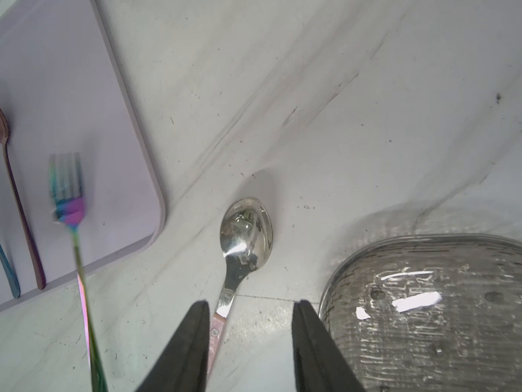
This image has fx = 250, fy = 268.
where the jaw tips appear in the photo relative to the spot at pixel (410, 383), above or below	above
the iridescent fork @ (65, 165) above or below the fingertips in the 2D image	above
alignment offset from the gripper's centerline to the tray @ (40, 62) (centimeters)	left: 22.5, up: 6.5
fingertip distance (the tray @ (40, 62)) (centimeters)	32.0
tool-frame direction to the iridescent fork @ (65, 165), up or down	down
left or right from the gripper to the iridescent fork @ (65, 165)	left
